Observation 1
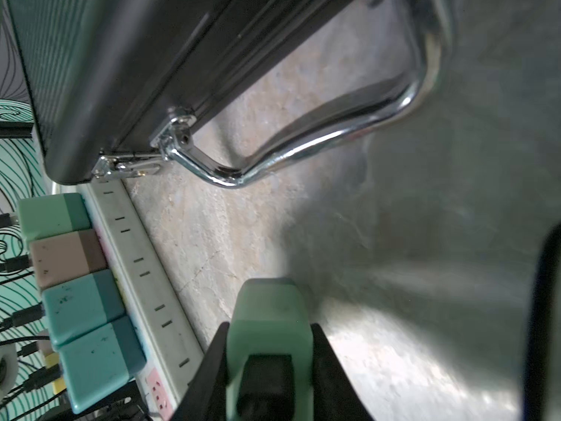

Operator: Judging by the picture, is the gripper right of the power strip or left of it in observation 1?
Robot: right
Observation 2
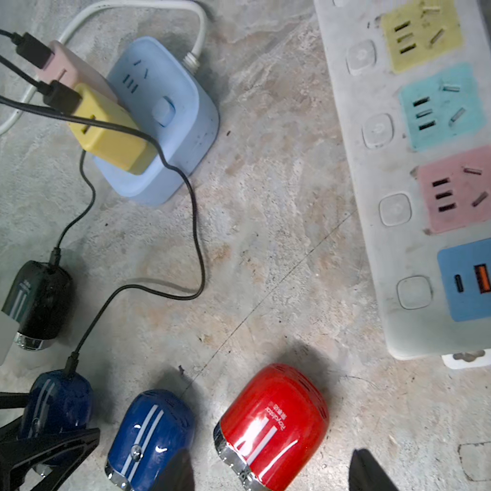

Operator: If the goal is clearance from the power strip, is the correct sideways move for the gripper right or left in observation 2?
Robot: left
